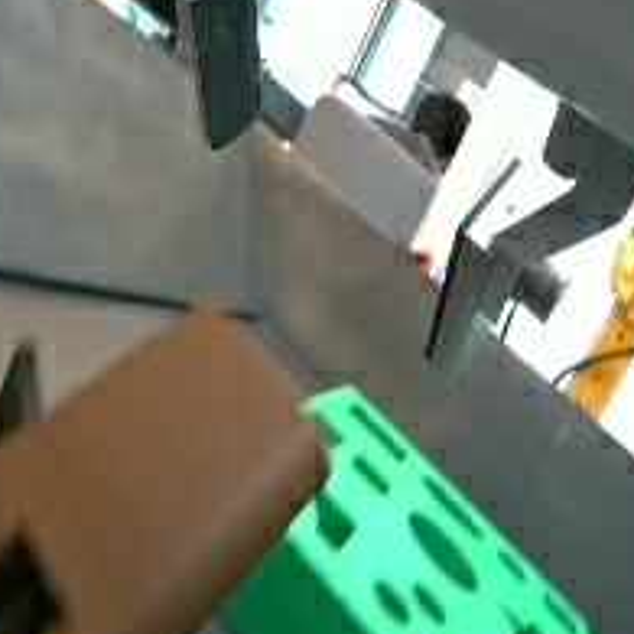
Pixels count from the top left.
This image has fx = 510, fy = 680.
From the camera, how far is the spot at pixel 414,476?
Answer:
From where the picture was taken, the spot at pixel 414,476 is about 39.0 centimeters away.
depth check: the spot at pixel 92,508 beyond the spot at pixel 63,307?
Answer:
Nope.
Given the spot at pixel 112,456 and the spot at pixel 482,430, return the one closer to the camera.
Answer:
Between the spot at pixel 112,456 and the spot at pixel 482,430, the one closer to the camera is the spot at pixel 112,456.
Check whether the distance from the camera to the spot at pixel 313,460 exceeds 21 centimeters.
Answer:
Nope.
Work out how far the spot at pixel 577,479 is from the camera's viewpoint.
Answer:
The spot at pixel 577,479 appears at a camera distance of 48.1 centimeters.
